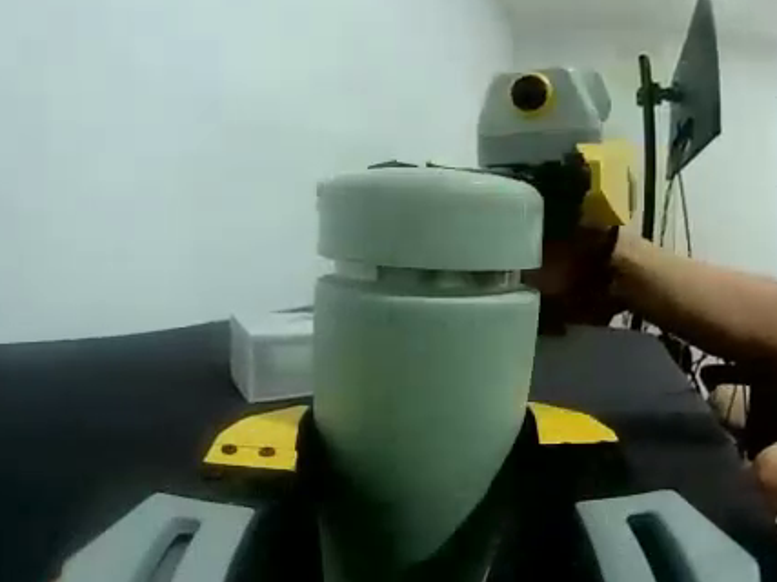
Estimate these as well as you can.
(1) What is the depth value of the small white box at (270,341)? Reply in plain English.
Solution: The depth is 11.9 in.
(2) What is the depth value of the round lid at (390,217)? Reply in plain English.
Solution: The depth is 3.0 in.
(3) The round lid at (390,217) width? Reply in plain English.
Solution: 0.8 in wide.
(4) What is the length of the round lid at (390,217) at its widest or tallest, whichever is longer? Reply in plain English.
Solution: Around 2.0 in, longest side.
